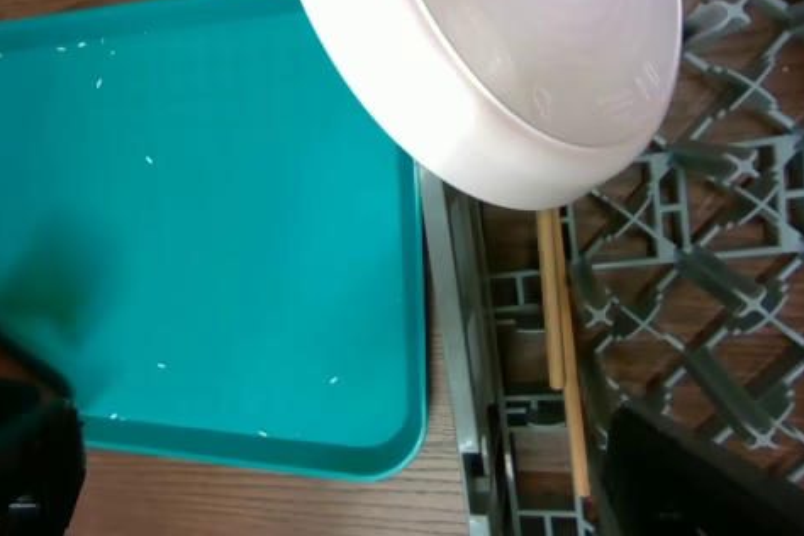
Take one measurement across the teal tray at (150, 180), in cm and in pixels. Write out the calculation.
Real span ≈ 30.4 cm
Opposite edges: (121, 5), (190, 456)
Span in pixels = sqrt((190 - 121)^2 + (456 - 5)^2) = 456 px
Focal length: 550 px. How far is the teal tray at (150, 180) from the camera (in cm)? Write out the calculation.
Depth = focal length * real span / span in pixels = 550 * 30.4 / 456 = 36.7 cm
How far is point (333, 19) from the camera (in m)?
0.13
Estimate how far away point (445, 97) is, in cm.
14.0
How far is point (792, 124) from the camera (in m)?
0.25
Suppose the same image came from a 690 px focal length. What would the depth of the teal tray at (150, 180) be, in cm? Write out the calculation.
Depth = focal length * real span / span in pixels = 690 * 30.4 / 456 = 46.0 cm
